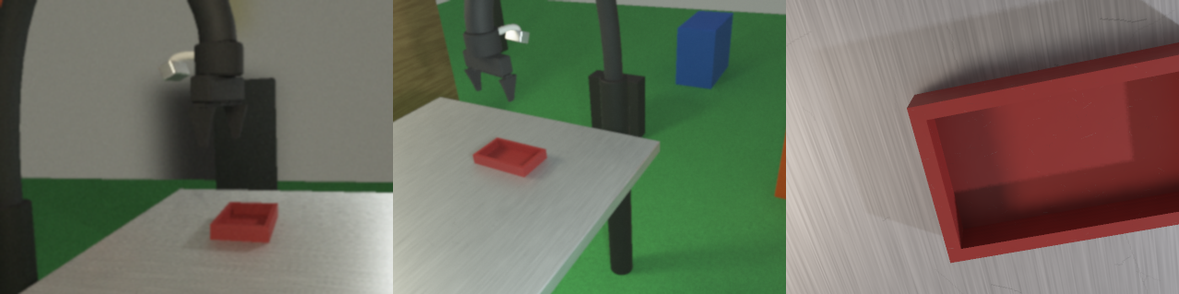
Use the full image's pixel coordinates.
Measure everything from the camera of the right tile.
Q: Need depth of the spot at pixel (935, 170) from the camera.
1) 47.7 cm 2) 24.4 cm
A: 2) 24.4 cm
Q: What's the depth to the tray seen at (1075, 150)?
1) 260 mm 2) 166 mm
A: 1) 260 mm
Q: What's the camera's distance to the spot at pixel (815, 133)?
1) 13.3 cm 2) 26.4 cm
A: 2) 26.4 cm
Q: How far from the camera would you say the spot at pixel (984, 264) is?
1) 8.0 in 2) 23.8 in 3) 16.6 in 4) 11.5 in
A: 4) 11.5 in
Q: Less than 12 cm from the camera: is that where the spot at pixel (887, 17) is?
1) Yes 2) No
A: 2) No
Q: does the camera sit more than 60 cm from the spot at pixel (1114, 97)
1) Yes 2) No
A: 2) No
